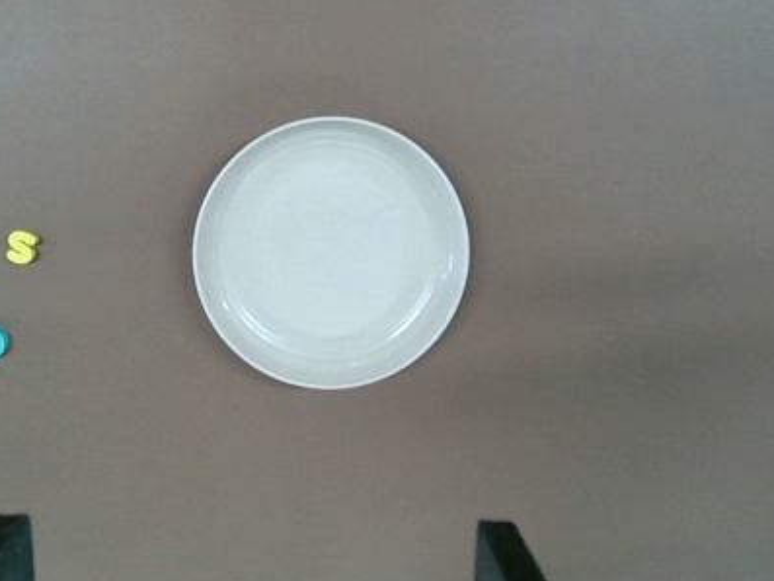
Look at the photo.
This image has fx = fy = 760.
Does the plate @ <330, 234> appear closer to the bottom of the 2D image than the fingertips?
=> No.
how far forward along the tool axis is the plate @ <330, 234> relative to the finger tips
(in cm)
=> The plate @ <330, 234>: 40 centimeters.
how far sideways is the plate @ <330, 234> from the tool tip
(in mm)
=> Looks like 29 millimeters right.
